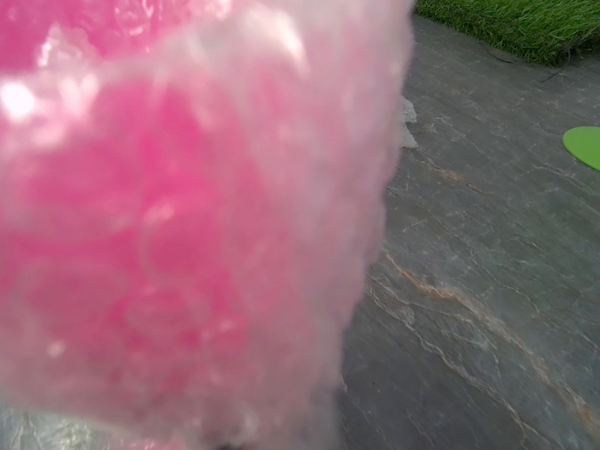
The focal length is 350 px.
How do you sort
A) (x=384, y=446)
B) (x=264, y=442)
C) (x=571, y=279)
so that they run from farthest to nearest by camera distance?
(x=571, y=279) → (x=384, y=446) → (x=264, y=442)

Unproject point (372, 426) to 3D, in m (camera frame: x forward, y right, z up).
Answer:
(0.168, 0.031, -0.084)

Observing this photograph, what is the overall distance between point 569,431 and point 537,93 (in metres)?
0.339

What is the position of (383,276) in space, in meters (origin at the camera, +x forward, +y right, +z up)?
(0.226, 0.048, -0.029)

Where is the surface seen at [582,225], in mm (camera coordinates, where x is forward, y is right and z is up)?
(275, 187, 1)

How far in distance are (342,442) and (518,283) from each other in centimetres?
14.3

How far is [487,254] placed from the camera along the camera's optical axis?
0.246 m

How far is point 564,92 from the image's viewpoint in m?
0.416

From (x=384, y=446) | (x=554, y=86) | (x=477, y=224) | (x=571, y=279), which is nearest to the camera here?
(x=384, y=446)

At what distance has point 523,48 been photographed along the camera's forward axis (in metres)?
0.471

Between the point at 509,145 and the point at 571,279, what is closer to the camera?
the point at 571,279

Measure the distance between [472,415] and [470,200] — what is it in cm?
14.9

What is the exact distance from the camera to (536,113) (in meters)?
0.379

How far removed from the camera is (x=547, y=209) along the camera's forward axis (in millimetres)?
283

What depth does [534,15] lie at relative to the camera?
46.9 cm

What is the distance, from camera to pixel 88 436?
5.67 inches

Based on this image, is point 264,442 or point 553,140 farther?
point 553,140

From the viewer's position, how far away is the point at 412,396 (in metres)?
0.180

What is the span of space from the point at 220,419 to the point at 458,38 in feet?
1.857

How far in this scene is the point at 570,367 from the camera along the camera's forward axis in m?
0.201

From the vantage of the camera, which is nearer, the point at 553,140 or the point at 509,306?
the point at 509,306

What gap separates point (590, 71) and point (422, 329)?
0.421 m
